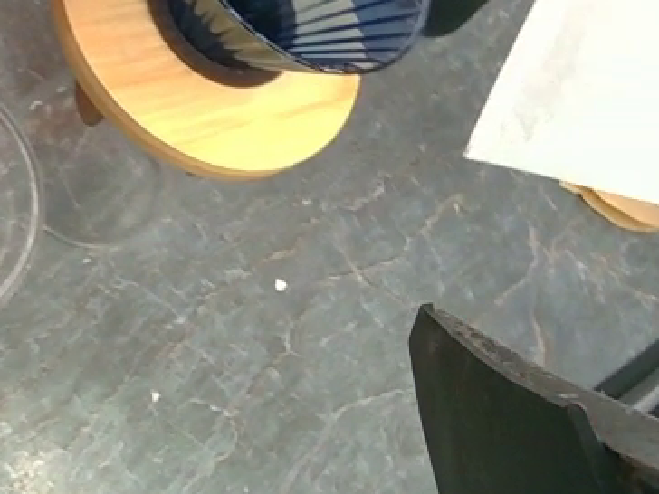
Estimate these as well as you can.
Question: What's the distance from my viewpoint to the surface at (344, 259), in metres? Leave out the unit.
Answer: 0.467

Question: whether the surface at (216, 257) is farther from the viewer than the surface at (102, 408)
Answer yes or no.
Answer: Yes

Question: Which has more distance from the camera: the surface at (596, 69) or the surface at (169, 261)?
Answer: surface at (169, 261)

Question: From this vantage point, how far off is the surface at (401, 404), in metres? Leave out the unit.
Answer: 0.466

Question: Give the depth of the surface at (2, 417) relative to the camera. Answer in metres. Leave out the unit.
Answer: 0.326

